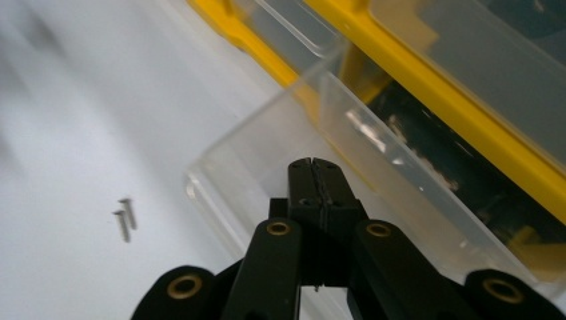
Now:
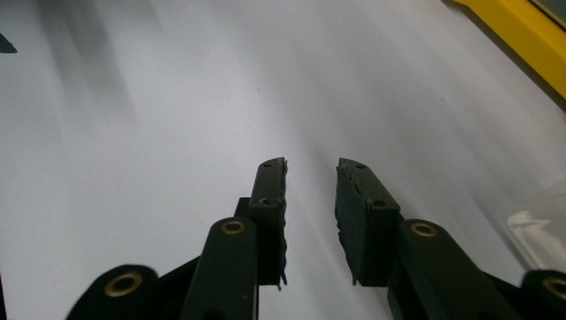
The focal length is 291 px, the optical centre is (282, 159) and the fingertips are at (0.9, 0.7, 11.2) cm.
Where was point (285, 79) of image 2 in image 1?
[128, 121]
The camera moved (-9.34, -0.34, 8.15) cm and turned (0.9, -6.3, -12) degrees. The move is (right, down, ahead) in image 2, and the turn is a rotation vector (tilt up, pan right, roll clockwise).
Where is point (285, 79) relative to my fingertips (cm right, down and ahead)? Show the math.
Same point in image 1: (128, 121)
Lens distortion: small
Without the rotation = (128, 121) rotated by (-0.9, 6.3, 12) degrees = (177, 101)
Disparity in x = 177 − 285 = -108 px
Pixels from centre = 177 − 282 = -105 px
Depth = (focal length × move right − pixels from centre × move ahead) / disparity = (291 × (-9.34) − (-105) × 8.15) / (-108) = (-2717.94 − (-855.75)) / (-108) = -1862.19 / (-108) = 17.2 cm
Right of the camera = (x − centre x) × depth / focal length = (285 − 282) × 17.2 / 291 = 0.2 cm
Down from the camera = (y − centre y) × depth / focal length = (79 − 159) × 17.2 / 291 = -4.7 cm
Offset = (right, down, depth) − fingertips = (0.2, -4.7, 17.2) − (0.9, 0.7, 11.2) = (-0.7, -5.4, 6.0) cm
Between the fingers? no
